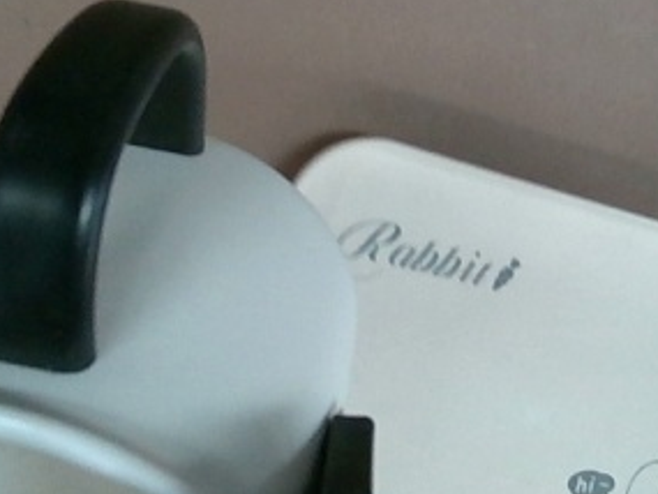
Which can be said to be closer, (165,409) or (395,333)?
(165,409)

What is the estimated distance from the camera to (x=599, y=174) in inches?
15.81

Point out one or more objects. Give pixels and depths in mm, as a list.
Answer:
- cup (174, 317): 151 mm

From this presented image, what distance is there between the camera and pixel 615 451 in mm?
454

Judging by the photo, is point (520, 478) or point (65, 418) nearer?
point (65, 418)

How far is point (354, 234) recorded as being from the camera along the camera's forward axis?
14.87 inches

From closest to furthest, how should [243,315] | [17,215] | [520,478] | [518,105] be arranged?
[17,215], [243,315], [518,105], [520,478]

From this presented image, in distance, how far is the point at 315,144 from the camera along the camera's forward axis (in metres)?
0.363

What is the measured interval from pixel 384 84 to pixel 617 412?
209 millimetres

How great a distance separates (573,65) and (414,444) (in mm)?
187

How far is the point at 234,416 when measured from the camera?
0.146m

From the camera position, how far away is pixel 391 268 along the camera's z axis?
0.387 metres

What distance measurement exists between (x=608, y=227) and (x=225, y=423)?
30.5 centimetres

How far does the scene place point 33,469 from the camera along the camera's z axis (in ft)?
0.630

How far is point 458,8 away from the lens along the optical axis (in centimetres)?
35.8

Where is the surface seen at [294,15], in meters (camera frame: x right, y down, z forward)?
(-0.013, -0.090, 0.343)

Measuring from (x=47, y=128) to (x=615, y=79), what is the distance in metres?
0.317

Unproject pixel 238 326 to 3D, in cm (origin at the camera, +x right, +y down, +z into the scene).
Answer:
(-1.5, 1.4, 15.8)
